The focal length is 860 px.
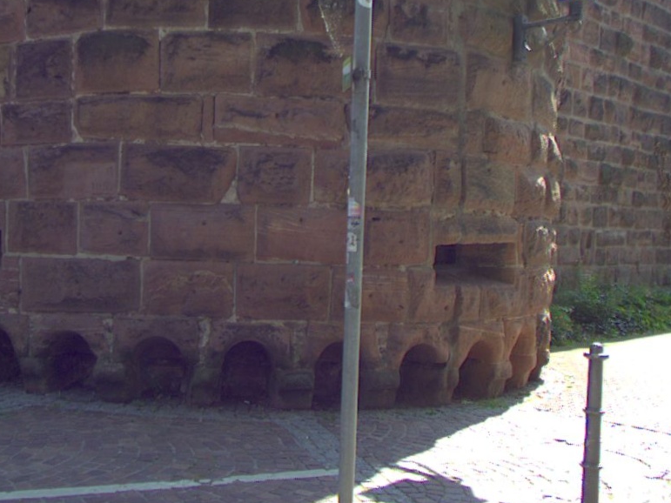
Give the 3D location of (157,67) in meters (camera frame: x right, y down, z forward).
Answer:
(-1.36, -1.37, 6.54)

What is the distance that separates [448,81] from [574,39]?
10633 millimetres

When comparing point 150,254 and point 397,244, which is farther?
point 397,244

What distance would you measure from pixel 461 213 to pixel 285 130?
5.45 ft

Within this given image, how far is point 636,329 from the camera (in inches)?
616

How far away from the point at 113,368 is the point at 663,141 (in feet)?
54.4

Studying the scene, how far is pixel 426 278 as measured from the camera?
7161 millimetres

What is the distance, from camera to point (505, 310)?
7874 mm

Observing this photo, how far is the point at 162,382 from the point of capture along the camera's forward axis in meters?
7.01

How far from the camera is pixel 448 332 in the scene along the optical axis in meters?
7.43

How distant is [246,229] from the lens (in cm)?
658

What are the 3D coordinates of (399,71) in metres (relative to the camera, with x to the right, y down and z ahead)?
(0.47, -1.34, 6.98)

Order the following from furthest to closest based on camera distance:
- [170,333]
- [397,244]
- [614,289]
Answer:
[614,289], [397,244], [170,333]

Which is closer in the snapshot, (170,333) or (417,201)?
(170,333)

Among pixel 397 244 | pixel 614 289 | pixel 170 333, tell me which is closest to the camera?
pixel 170 333

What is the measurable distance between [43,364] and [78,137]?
1.78 m

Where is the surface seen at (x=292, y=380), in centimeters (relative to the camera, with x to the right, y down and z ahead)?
(-34, 95, 671)

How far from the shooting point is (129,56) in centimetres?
645

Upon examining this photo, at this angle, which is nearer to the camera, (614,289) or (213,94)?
(213,94)

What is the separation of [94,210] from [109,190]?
196mm

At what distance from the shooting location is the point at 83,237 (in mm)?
6578

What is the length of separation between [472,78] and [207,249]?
2626 millimetres

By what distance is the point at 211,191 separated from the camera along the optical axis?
6552mm
